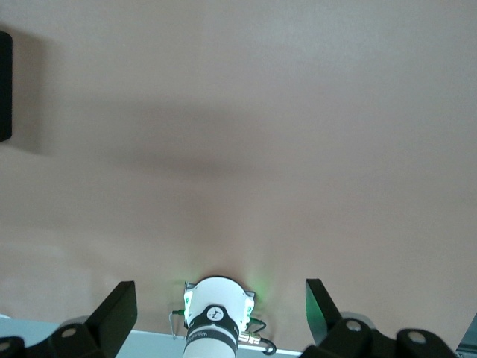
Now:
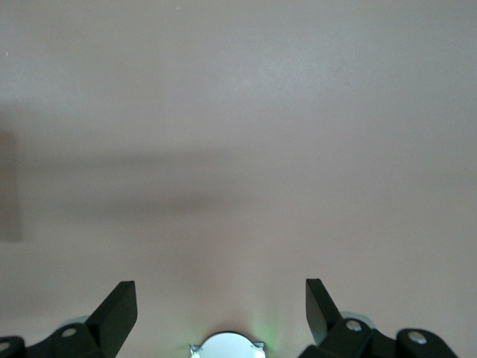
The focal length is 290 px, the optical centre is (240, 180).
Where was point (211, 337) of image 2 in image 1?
[206, 279]
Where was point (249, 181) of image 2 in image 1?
[272, 135]
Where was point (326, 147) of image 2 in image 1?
[358, 113]
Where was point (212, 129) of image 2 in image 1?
[244, 73]
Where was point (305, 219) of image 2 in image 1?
[320, 184]
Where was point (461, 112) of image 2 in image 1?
out of view
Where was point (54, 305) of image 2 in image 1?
[62, 222]
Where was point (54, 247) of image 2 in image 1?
[68, 168]
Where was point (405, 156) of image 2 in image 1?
[438, 138]
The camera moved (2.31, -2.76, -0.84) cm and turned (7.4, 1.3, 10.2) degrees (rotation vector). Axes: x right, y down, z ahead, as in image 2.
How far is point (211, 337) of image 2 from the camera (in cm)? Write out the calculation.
Match in image 1: (206, 279)
Lens distortion: small
Corrected for the turn = (206, 279) rotated by (-7.4, -1.3, -10.2) degrees = (220, 329)
Shift in x = 220 - 211 = 9 px, too small to triangulate
Estimated depth ≈ 72.3 cm
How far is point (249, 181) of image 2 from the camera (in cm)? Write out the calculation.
Match in image 1: (272, 135)
Lens distortion: small
Corrected for the turn = (272, 135) rotated by (-7.4, -1.3, -10.2) degrees = (260, 168)
Shift in y = 168 - 181 = -13 px
Pixels from centre = 168 - 180 = -12 px
Depth = (focal length * move down - pixels from centre * move ahead) / shift = (290 * (-2.76) - (-12) * (-0.84)) / (-13) = (-800.4 - 10.08) / (-13) = -810.48 / (-13) = 62.3 cm
